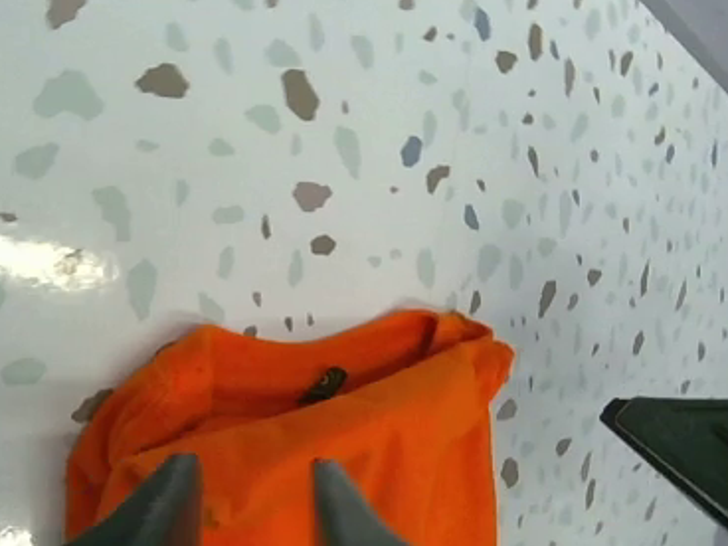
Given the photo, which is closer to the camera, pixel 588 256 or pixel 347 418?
pixel 347 418

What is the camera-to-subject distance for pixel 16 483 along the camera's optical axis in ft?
0.71

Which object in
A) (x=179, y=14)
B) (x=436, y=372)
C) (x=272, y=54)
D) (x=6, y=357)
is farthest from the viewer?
(x=436, y=372)

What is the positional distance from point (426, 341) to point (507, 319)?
0.09 meters

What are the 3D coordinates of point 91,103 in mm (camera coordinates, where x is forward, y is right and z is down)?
(233, -83, -51)

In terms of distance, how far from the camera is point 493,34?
0.39m

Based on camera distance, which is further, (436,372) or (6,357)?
(436,372)

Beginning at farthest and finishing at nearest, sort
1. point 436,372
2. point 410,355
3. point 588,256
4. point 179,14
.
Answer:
point 588,256, point 410,355, point 436,372, point 179,14

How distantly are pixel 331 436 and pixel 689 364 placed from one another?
472 mm

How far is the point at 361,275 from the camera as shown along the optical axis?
0.33 m

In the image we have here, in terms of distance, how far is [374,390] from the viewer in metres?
0.28

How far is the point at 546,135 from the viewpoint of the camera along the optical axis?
1.441 feet

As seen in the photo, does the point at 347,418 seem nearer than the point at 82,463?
No

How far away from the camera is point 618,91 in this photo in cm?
50.1

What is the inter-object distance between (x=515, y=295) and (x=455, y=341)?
8.1 cm

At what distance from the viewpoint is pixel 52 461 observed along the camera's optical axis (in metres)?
0.23

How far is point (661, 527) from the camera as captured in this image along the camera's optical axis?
62.6cm

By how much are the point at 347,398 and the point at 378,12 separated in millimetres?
162

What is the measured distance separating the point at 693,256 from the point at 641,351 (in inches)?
4.16

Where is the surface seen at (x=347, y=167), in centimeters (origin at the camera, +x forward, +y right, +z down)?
(32.0, -0.7, -4.2)

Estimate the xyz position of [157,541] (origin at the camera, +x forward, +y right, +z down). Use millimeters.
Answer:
(94, -26, 34)

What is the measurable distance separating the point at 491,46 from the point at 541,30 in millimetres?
48

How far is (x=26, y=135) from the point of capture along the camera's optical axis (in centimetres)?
21.7
